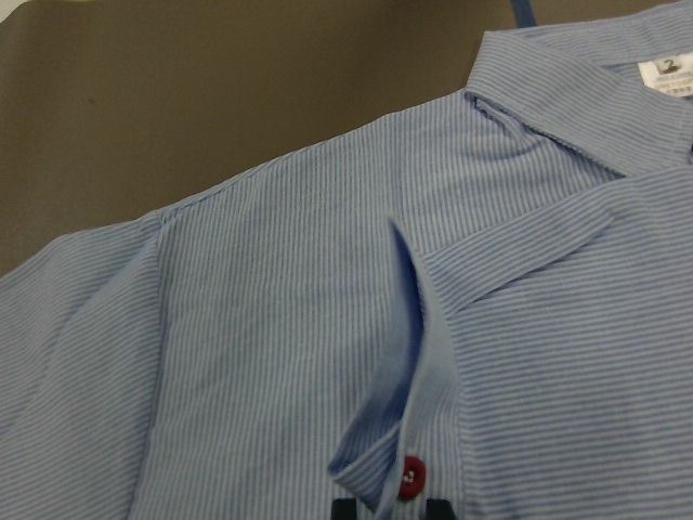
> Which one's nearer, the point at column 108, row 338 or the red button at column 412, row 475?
Weighing the point at column 108, row 338 against the red button at column 412, row 475 for camera distance, the nearer is the red button at column 412, row 475.
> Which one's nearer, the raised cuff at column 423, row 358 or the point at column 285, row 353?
Weighing the raised cuff at column 423, row 358 against the point at column 285, row 353 for camera distance, the nearer is the raised cuff at column 423, row 358.
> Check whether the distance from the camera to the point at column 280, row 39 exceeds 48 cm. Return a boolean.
false
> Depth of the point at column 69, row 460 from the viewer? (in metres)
The distance from the camera to the point at column 69, row 460 is 0.211 m.
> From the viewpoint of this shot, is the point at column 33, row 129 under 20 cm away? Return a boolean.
false
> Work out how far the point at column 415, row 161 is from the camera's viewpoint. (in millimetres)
The camera sees the point at column 415, row 161 at a depth of 249 mm.
